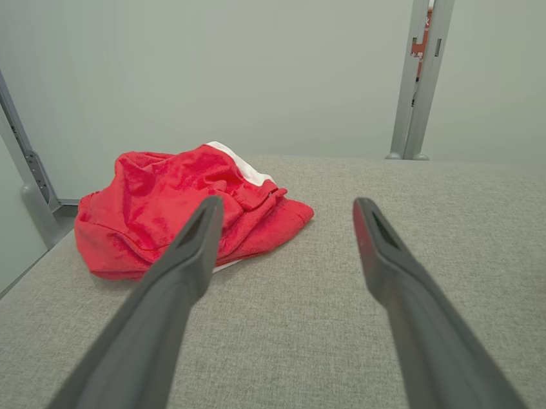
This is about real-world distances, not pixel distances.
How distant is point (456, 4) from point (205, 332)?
72.2 cm

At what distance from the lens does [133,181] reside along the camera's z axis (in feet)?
1.006

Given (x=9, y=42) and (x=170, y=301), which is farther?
(x=9, y=42)

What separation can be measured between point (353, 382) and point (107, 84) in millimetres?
806

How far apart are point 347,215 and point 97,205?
23.1 cm

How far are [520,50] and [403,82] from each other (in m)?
0.234

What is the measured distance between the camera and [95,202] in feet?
0.876

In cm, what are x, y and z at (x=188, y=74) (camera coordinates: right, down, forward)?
(-19.2, -29.8, 70.7)

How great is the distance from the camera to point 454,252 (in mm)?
272

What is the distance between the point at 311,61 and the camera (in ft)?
2.188

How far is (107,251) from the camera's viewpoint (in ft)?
0.805

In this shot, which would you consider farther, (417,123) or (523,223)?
(417,123)

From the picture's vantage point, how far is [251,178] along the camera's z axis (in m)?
0.368

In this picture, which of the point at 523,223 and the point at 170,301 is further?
the point at 523,223

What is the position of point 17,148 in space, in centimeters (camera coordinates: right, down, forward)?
(-53.2, -11.7, 64.4)

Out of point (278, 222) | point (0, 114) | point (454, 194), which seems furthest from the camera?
point (0, 114)

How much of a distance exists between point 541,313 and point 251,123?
653mm

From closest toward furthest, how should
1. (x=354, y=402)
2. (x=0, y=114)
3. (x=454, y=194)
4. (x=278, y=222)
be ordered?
(x=354, y=402)
(x=278, y=222)
(x=454, y=194)
(x=0, y=114)

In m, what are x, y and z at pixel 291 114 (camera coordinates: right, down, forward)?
(0.046, -0.212, 0.734)

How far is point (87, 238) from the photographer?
25.4cm

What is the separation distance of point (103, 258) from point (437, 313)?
247 mm

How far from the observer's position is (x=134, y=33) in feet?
2.204

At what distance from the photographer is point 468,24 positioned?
1.945 ft
